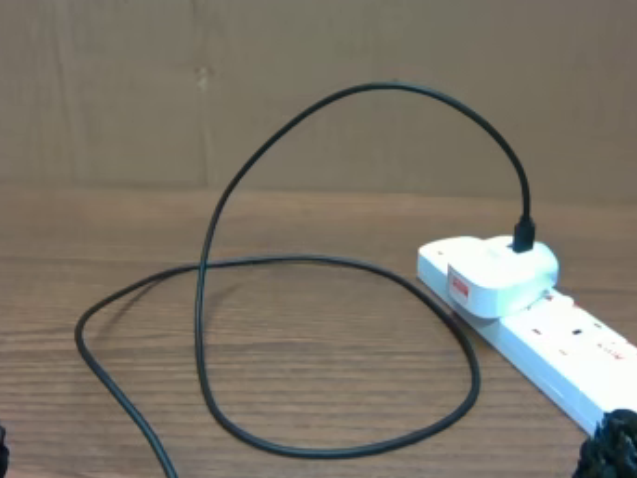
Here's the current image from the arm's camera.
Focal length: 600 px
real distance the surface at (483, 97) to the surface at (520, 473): 38 centimetres
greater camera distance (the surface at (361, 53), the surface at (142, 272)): the surface at (361, 53)
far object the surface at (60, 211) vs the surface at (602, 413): the surface at (60, 211)
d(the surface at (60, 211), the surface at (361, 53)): 34 centimetres
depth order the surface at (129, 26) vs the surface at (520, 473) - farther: the surface at (129, 26)
